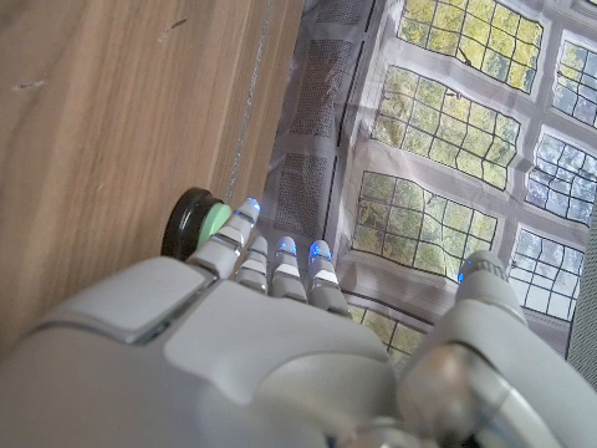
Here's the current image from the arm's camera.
The straight-line distance between the surface at (x=348, y=301) and the surface at (x=107, y=97) is 0.557 meters.
The additional distance from the camera to the surface at (x=166, y=230), beyond the surface at (x=129, y=44), is 0.078 meters.
Of the surface at (x=447, y=100) and the surface at (x=11, y=271), the one in front from the camera's view is the surface at (x=11, y=271).
The difference in camera distance, the surface at (x=348, y=301) minus the surface at (x=185, y=101), is 0.389 meters.
Measured from the camera, the surface at (x=107, y=97) is 0.149 meters away.
Going straight from the surface at (x=129, y=44) to the surface at (x=447, y=100) covers 0.633 meters.
